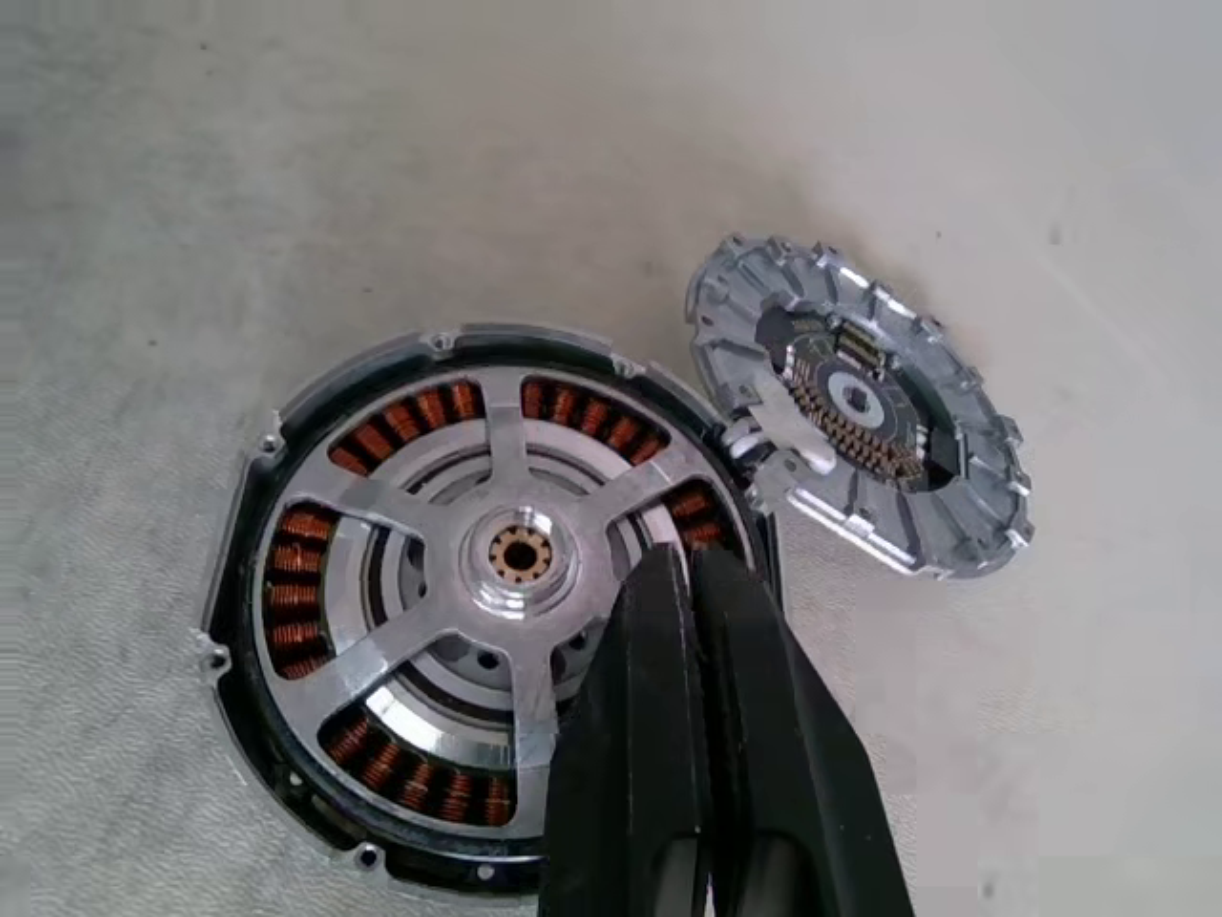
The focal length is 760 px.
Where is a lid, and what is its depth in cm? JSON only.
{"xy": [863, 428], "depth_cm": 16.6}
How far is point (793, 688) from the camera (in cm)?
7.1
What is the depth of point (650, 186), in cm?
20.4
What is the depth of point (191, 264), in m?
0.158
